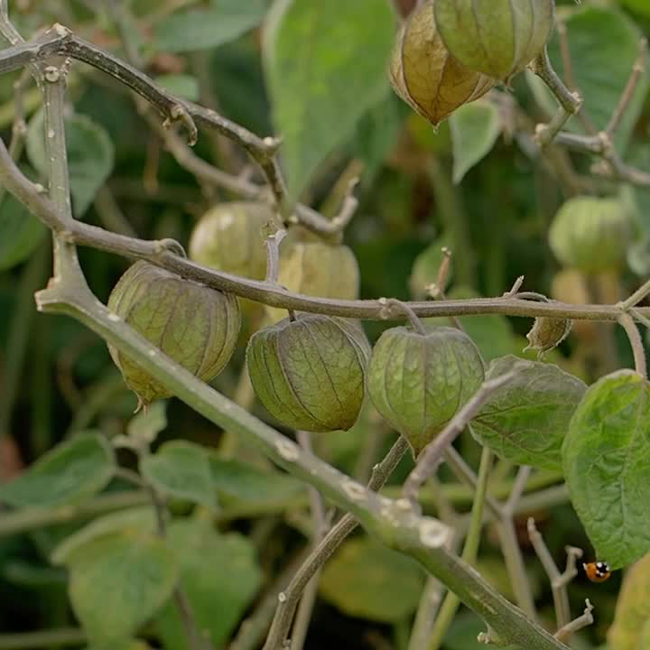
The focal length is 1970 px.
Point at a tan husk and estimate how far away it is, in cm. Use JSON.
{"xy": [173, 325], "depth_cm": 46.8}
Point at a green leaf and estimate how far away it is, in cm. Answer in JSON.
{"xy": [631, 465], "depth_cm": 47.1}
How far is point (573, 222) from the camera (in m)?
0.720
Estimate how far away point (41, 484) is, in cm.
68.1
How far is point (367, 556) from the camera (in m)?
0.774
